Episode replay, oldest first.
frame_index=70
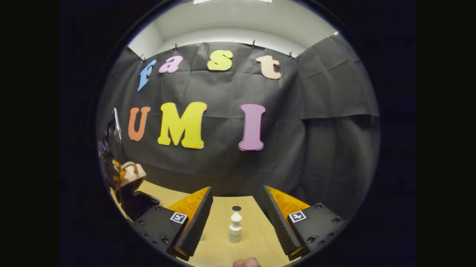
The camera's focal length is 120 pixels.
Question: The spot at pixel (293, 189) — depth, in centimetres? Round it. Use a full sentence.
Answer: In camera coordinates, the spot at pixel (293, 189) has a depth of 84 centimeters.

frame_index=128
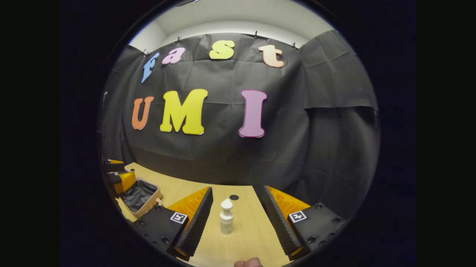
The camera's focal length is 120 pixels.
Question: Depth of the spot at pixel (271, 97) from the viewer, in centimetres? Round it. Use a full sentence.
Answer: Along the camera's viewing axis, the spot at pixel (271, 97) is 71 centimeters out.

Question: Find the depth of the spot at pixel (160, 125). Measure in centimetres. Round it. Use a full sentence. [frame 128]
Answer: The spot at pixel (160, 125) is at a depth of 72 centimeters.

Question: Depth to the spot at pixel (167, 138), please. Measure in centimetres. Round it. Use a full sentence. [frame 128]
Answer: In camera coordinates, the spot at pixel (167, 138) has a depth of 74 centimeters.

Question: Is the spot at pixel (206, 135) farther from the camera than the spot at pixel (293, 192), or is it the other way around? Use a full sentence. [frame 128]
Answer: Of the spot at pixel (206, 135) and the spot at pixel (293, 192), the more remote from the camera is the spot at pixel (293, 192).

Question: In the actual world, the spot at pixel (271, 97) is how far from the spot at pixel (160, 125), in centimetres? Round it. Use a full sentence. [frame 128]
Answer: The actual distance between the spot at pixel (271, 97) and the spot at pixel (160, 125) is close to 78 centimeters.

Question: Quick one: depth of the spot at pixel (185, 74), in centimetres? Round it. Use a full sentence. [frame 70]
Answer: The distance from the camera to the spot at pixel (185, 74) is 69 centimeters.

